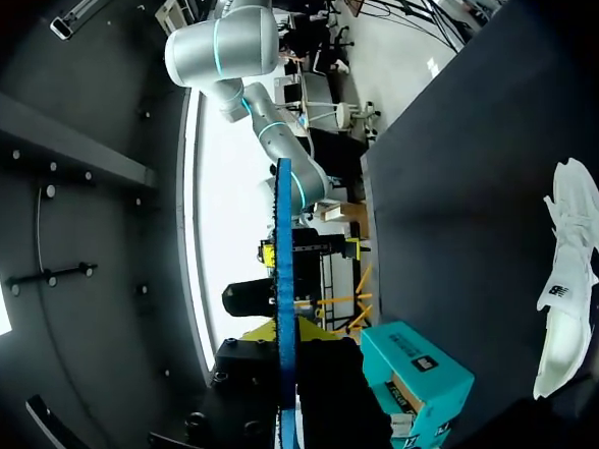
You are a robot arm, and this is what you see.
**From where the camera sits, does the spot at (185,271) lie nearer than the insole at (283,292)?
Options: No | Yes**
No

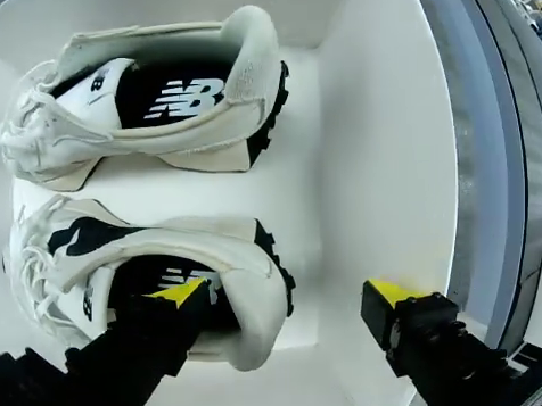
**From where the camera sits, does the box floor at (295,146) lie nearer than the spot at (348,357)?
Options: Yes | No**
No

